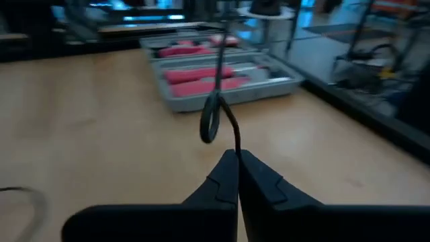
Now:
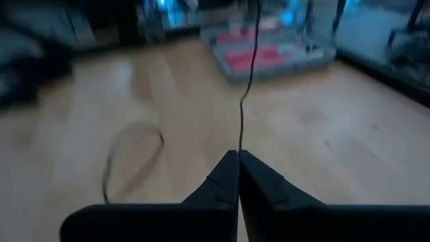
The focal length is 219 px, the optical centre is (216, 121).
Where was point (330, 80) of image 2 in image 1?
[296, 110]
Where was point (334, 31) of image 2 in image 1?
[286, 54]
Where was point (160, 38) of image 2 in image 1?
[89, 45]
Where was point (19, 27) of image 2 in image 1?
out of view
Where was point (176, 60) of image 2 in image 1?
[106, 75]
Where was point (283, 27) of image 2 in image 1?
[241, 45]
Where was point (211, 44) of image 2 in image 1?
[155, 58]
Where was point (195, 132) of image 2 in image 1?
[108, 193]
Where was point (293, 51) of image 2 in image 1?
[254, 73]
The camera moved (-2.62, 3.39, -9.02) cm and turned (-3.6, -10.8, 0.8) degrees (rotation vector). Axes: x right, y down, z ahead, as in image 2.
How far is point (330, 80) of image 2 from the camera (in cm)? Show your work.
In image 1: (296, 110)
Lens distortion: small
Without the rotation = (296, 110) rotated by (3.6, 10.8, -0.8) degrees = (347, 93)
Disparity in x = 347 - 330 = 17 px
Pixels from centre = 347 - 216 = 131 px
Depth = (focal length * move right - pixels from centre * move ahead) / disparity = (219 * (-2.62) - 131 * (-9.02)) / 17 = (-573.78 - (-1181.62)) / 17 = 607.84 / 17 = 35.8 cm
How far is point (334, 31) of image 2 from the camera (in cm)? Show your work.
In image 1: (286, 54)
Lens distortion: small
Without the rotation = (286, 54) rotated by (3.6, 10.8, -0.8) degrees = (336, 31)
Disparity in x = 336 - 334 = 2 px, too small to triangulate
Estimated depth ≈ 264.1 cm
